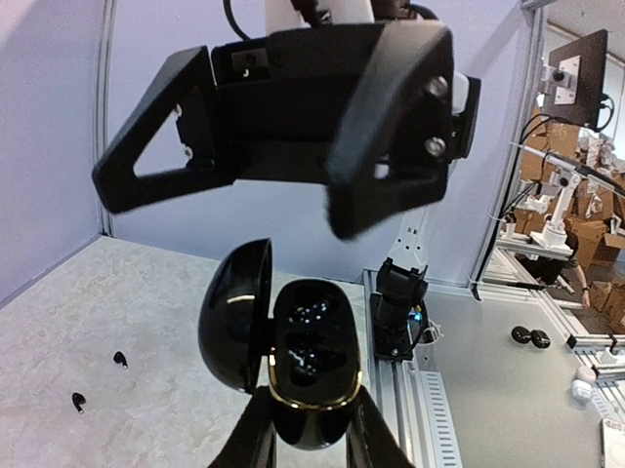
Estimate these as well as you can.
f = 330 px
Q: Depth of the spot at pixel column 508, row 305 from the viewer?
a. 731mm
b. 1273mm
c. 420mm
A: a. 731mm
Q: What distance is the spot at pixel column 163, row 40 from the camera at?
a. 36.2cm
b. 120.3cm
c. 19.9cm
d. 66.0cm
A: d. 66.0cm
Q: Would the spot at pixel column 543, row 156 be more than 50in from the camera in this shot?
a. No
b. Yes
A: a. No
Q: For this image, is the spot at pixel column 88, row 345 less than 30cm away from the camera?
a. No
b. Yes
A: a. No
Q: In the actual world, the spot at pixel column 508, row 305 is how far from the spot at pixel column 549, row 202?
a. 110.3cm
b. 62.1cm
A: b. 62.1cm
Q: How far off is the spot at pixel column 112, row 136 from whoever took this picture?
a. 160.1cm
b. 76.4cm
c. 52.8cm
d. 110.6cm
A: b. 76.4cm
